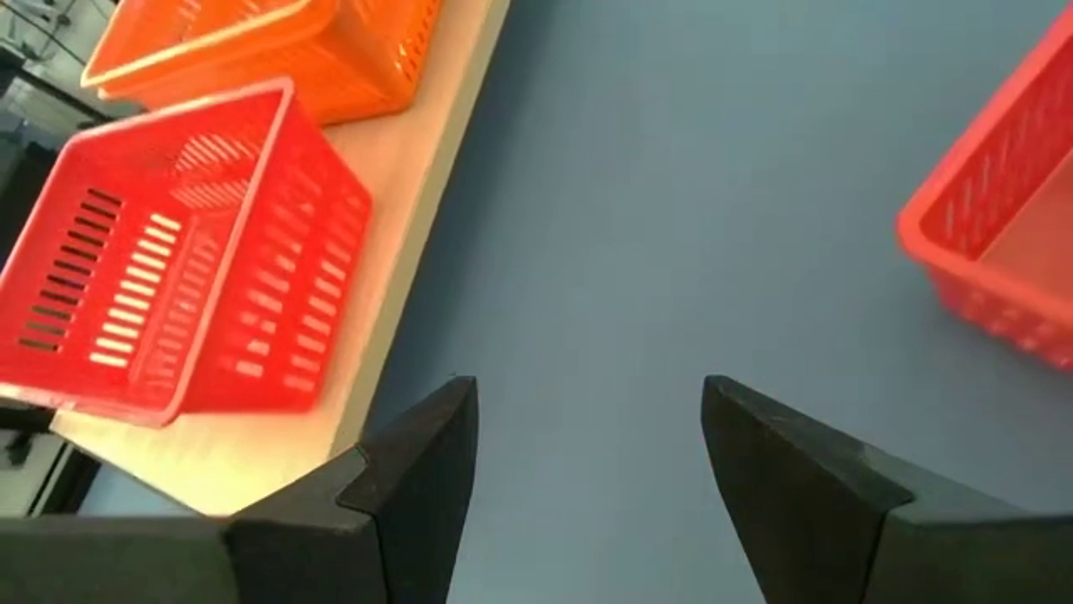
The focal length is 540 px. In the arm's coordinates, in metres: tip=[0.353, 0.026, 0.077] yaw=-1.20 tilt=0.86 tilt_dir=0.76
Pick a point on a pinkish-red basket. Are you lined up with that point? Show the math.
Pinkish-red basket: pixel (1006, 218)
Going straight down, the gripper lands at: (674, 460)
Offset right in the picture: about 0.103 m
Offset up in the picture: about 0.059 m
Picture right, in the arm's axes = (cos(yaw), sin(yaw)) = (cos(-1.20), sin(-1.20)) = (0.362, -0.932)
Picture up, in the arm's axes = (-sin(yaw), cos(yaw)) = (0.932, 0.362)
Move = offset right * picture right + offset up * picture up = 0.103 * (0.362, -0.932) + 0.059 * (0.932, 0.362) = (0.092, -0.075) m
Goal = tip + move = (0.353, 0.026) + (0.092, -0.075) = (0.445, -0.049) m
Distance to move = sqrt(0.092^2 + (-0.075)^2) = 0.119 m
Lined up (within 0.02 m)? 0.119 >= 0.02, so no
